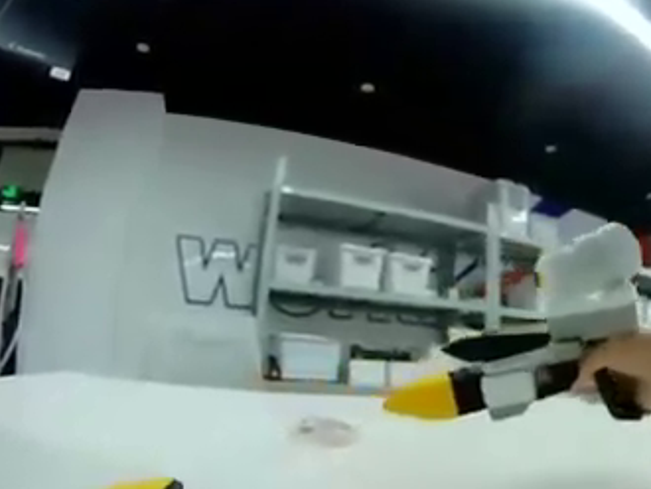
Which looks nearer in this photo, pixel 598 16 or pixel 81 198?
pixel 598 16

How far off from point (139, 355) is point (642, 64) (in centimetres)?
396.8

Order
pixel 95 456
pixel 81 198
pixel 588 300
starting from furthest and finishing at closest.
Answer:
pixel 81 198 > pixel 95 456 > pixel 588 300

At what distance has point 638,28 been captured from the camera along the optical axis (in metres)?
1.525

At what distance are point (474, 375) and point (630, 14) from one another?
7.419ft

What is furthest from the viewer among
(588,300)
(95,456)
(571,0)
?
(571,0)

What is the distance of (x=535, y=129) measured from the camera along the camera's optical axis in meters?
3.035

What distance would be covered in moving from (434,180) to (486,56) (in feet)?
3.881

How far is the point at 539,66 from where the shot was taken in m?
2.475

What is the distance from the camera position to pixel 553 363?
0.755 ft

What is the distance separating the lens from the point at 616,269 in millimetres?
220

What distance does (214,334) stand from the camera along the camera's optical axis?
2645mm

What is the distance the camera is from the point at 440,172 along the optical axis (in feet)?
11.318

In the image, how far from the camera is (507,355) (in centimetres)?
26.3

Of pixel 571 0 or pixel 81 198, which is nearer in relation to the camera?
pixel 571 0

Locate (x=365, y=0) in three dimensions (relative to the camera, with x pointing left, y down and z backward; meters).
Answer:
(-0.159, -1.551, -2.327)

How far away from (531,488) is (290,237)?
261.7 cm

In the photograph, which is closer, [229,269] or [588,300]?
[588,300]

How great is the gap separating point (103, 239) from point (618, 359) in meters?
3.065

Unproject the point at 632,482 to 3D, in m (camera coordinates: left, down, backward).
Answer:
(-0.275, 0.217, -0.260)

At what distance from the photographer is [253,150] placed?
309.9 centimetres

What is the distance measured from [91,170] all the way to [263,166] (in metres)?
1.370

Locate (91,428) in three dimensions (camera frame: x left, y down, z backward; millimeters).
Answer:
(292, 197, -406)
